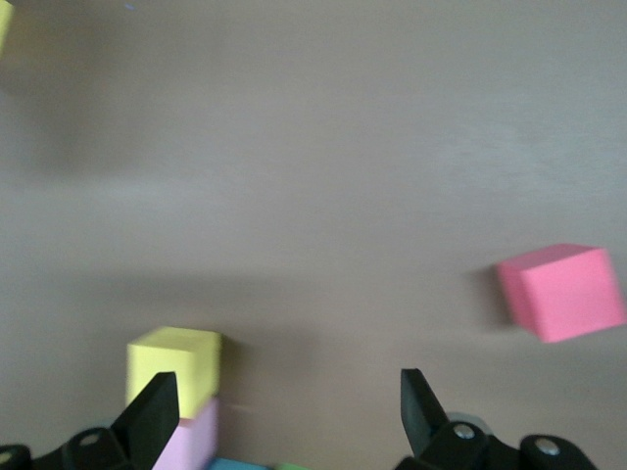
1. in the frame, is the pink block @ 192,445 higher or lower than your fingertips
In the frame, the pink block @ 192,445 appears lower than the fingertips.
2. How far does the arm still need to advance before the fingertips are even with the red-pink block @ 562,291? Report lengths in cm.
12.4cm forward.
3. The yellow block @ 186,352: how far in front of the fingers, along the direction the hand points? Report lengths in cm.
The yellow block @ 186,352 is 16.5cm ahead.
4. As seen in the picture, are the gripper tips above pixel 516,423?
Yes.
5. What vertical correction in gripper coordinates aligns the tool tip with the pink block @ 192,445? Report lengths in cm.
Move the gripper 14.9cm down.
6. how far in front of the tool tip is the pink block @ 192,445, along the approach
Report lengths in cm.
The pink block @ 192,445: 16.2cm.
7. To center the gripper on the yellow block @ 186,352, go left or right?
Easy: left.
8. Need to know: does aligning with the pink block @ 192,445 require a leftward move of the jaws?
Yes.
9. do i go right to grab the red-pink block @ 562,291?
Yes.
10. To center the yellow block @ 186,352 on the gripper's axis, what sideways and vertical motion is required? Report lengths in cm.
Go 10.2cm left and 6.2cm down.
